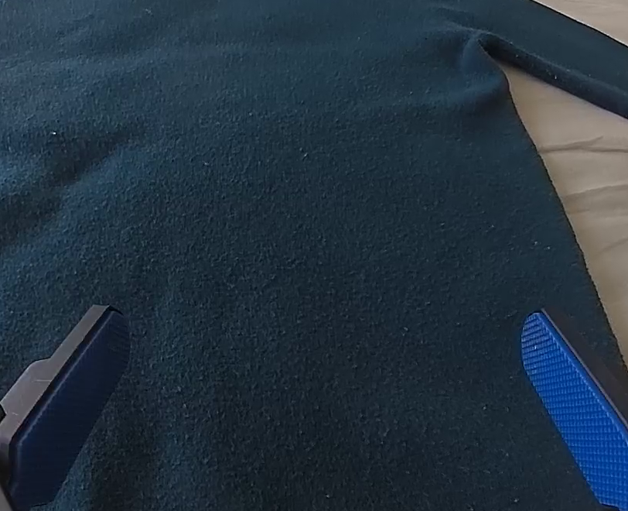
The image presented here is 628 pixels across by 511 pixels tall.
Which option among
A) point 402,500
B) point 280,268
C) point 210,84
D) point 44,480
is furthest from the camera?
point 210,84

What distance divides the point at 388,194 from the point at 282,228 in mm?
56

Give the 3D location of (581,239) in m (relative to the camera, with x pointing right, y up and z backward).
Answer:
(0.152, 0.004, -0.245)

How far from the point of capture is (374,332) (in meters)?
0.200

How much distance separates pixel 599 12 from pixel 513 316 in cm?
39.0

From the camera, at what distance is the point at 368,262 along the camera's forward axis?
21.6 centimetres

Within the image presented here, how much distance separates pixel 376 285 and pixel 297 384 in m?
0.057

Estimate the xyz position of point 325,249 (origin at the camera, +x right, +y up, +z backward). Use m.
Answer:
(0.005, 0.003, -0.217)

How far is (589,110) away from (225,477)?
0.335 m

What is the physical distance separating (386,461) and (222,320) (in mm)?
87

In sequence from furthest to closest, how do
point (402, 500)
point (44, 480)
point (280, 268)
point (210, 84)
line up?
point (210, 84) > point (280, 268) > point (402, 500) > point (44, 480)

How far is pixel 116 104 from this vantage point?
25.5 cm

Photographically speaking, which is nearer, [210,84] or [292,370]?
[292,370]

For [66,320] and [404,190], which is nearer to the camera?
[66,320]

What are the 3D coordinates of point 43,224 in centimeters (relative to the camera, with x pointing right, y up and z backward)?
(-13.3, 1.0, -21.0)

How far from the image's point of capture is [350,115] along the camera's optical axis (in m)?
0.262

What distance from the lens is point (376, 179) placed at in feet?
0.785

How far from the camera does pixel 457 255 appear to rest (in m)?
0.221

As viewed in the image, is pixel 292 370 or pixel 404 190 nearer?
pixel 292 370

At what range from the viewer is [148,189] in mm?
227

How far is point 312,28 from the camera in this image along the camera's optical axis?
301 mm

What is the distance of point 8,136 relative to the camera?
236 millimetres

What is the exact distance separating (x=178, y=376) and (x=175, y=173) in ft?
0.342
